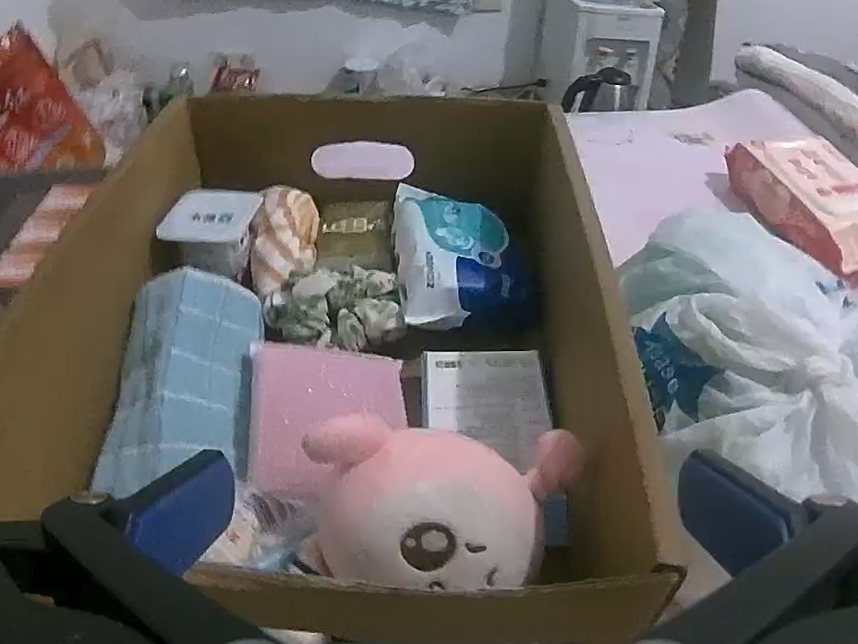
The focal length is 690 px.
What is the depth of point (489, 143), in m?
0.509
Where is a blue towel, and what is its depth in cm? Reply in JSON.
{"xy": [182, 377], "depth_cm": 34.8}
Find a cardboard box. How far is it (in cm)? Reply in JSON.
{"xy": [622, 332], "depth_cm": 29.3}
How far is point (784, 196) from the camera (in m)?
0.566
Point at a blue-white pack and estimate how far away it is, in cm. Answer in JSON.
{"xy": [459, 257], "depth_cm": 44.1}
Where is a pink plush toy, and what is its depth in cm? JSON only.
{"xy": [440, 512], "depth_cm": 24.9}
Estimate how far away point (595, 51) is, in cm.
174.0
